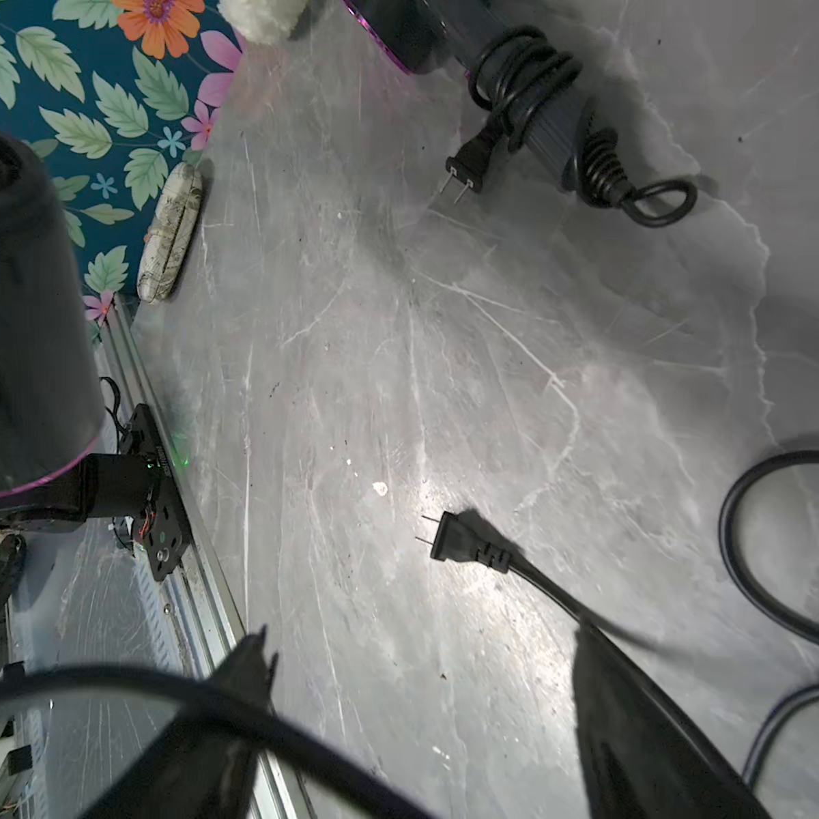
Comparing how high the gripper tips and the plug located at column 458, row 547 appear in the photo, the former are lower.
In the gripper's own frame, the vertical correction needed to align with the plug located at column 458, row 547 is 11.0 cm down.
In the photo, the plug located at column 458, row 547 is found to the right of the gripper.
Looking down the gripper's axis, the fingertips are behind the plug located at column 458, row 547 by 14.7 cm.
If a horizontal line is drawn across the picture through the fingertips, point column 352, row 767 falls below it.
